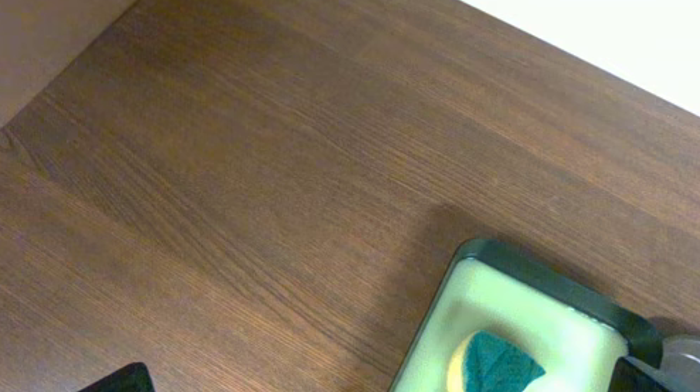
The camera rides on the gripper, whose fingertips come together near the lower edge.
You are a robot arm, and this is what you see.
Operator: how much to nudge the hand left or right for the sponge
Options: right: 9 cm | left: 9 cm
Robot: right: 9 cm
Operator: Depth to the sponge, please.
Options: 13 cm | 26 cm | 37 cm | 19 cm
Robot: 37 cm
